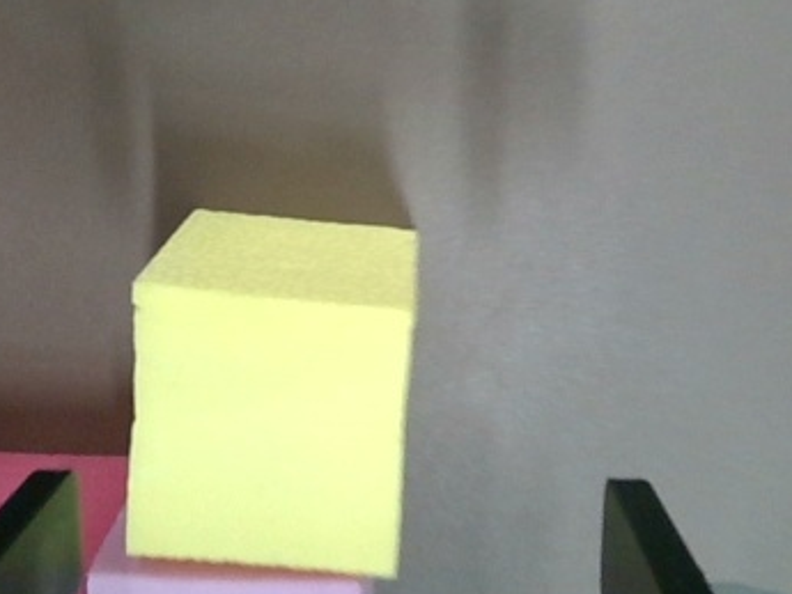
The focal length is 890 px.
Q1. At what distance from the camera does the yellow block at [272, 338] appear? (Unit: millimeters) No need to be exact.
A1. 160

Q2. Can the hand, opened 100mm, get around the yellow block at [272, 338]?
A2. Yes.

